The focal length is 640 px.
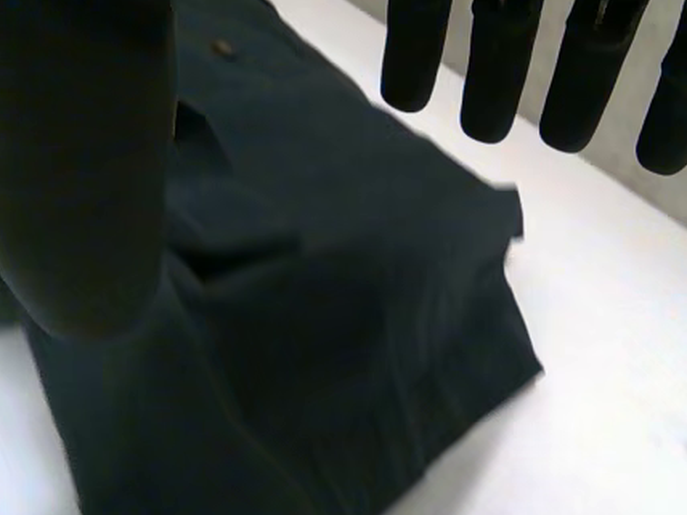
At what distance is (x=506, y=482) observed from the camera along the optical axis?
23.9cm

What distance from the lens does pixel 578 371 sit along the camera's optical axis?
31.8 centimetres

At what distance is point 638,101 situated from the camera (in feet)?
2.04

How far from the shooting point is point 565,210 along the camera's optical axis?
1.673 ft

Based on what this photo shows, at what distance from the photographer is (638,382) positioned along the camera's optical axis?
33.2 centimetres

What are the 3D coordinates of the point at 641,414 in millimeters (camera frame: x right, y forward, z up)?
(153, 308, -81)

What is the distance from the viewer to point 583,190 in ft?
1.88

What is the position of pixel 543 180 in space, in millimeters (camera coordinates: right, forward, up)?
(175, 544, 68)

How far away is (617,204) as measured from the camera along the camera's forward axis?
58.1 centimetres

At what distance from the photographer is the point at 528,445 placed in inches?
10.20

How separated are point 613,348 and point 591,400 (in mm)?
65

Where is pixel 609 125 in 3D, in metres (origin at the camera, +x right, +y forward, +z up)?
(0.278, 0.644, 0.138)

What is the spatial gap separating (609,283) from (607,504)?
8.50 inches

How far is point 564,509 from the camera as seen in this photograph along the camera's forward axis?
238mm
